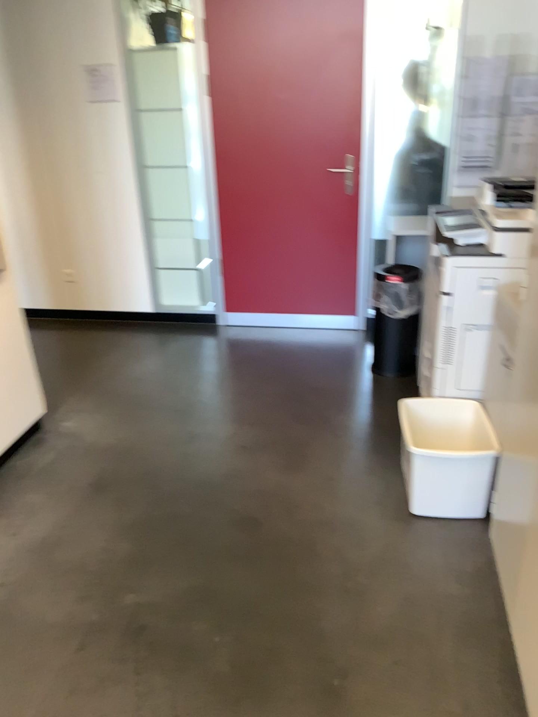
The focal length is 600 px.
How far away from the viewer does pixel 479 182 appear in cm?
351

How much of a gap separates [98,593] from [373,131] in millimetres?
2973

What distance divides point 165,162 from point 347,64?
1.33 metres

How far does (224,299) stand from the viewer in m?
4.26

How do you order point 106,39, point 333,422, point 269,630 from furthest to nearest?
point 106,39 → point 333,422 → point 269,630

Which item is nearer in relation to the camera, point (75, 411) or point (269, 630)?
point (269, 630)

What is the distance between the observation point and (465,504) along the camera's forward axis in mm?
2254

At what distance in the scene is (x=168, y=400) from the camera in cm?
328

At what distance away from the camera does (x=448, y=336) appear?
8.19 ft

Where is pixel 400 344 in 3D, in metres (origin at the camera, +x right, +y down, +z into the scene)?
(0.75, -0.03, 3.37)

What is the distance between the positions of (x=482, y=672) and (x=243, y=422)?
163 cm

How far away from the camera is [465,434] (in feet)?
8.14

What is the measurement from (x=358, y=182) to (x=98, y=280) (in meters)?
2.00

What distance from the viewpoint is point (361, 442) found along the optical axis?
9.28 ft

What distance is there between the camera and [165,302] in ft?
14.5

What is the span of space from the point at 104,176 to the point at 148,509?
2.55 meters

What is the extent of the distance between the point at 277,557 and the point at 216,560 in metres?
0.22

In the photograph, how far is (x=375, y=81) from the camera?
356cm

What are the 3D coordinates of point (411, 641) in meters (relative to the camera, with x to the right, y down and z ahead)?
(0.43, 0.87, 1.79)

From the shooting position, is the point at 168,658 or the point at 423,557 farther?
the point at 423,557

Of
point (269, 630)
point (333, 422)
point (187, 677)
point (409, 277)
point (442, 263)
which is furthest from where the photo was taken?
point (409, 277)

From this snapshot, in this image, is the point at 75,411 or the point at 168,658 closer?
the point at 168,658

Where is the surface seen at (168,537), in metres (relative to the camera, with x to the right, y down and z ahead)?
(-0.38, 0.71, 2.26)
